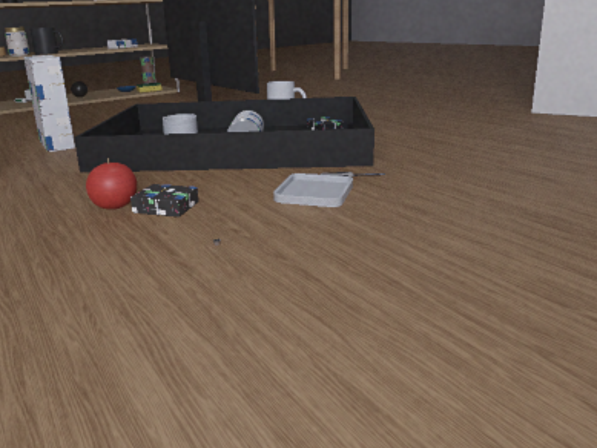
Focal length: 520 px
Is the distance from the camera to the monitor @ column 214, row 19 greater than the distance to the tray @ column 313, row 187? Answer yes or no.
=> Yes
What's the as-the-crow-flies distance from the box @ column 49, row 102 to the tray @ column 313, row 187?
=> About 0.71 m
Tell me the distance between the camera and the box @ column 49, row 102.
=> About 1.17 m
In this image, which is closer: the surface at column 198, row 108 or the surface at column 226, row 168?
=> The surface at column 226, row 168
Distance from camera to the surface at column 246, row 83 minus distance to the surface at column 83, row 140: what is it?
=> About 0.42 m
